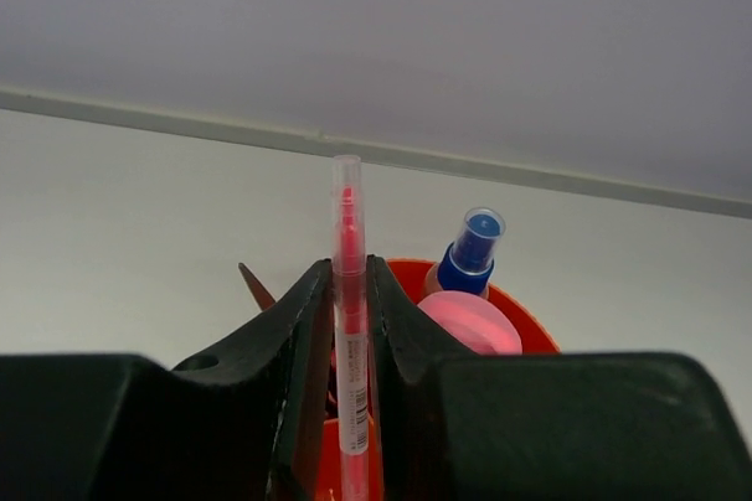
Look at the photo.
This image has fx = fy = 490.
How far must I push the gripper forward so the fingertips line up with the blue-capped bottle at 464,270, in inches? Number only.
1.2
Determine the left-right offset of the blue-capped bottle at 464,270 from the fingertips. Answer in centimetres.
4.7 to the right
